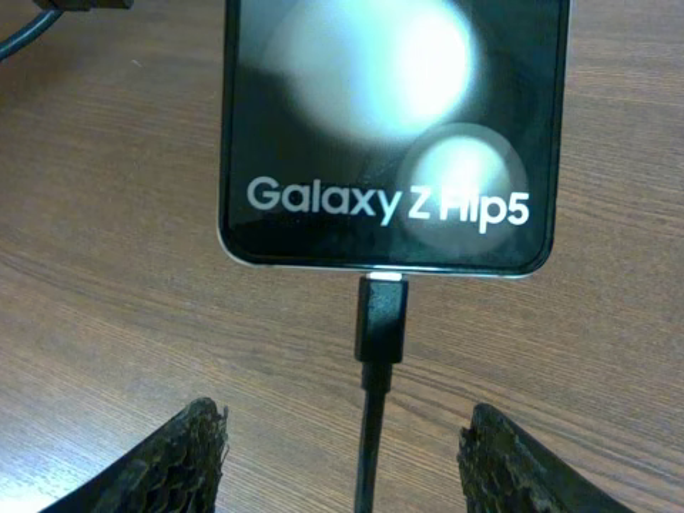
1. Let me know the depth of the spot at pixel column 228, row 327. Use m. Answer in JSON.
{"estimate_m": 0.358}
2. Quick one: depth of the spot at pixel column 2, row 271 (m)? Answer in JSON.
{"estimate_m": 0.442}
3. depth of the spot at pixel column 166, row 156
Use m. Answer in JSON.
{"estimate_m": 0.447}
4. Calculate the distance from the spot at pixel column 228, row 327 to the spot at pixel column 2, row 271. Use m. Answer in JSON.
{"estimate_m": 0.256}
